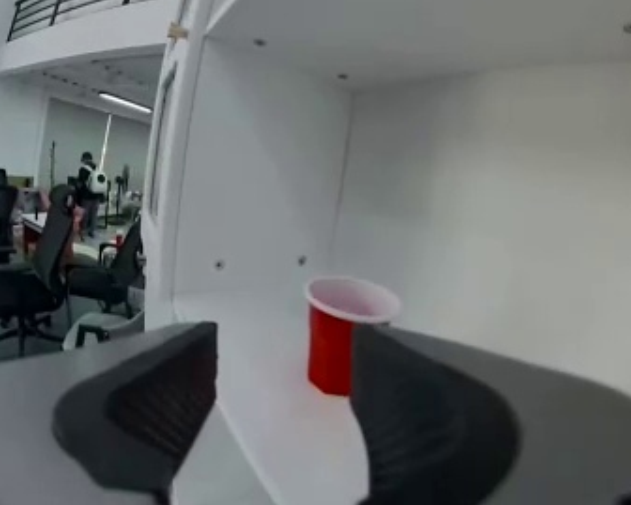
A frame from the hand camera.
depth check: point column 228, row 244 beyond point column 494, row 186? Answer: yes
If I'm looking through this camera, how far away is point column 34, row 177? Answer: 386.7 centimeters
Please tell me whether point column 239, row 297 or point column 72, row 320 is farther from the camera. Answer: point column 72, row 320
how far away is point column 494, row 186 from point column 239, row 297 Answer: 31.6 centimeters
